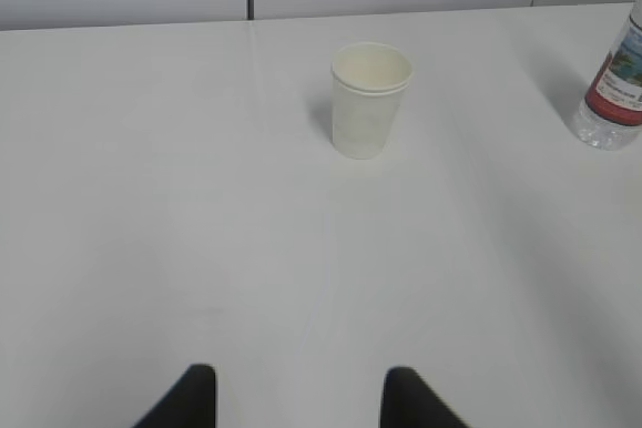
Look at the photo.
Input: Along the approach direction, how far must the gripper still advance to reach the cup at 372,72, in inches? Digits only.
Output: 17.0
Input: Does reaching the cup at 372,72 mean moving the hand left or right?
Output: right
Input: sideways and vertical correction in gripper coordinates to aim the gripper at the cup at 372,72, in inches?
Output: right 2.6, up 1.7
